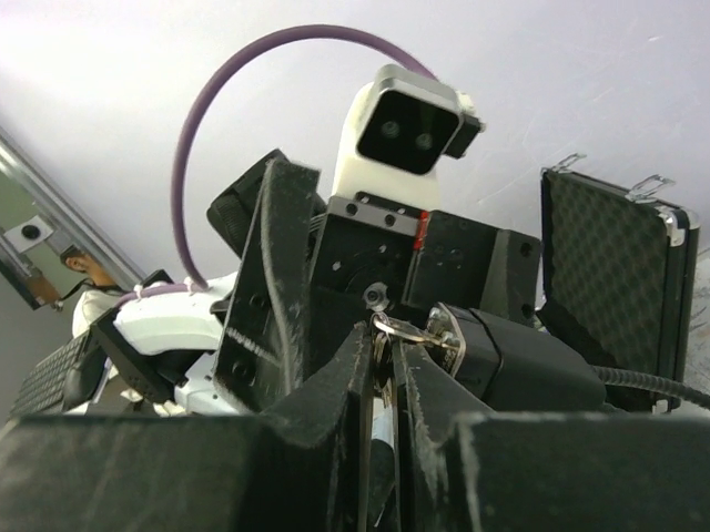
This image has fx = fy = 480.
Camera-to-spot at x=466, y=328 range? 12.1 cm.
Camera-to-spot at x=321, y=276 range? 23.7 cm.
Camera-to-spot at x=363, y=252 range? 24.2 cm.
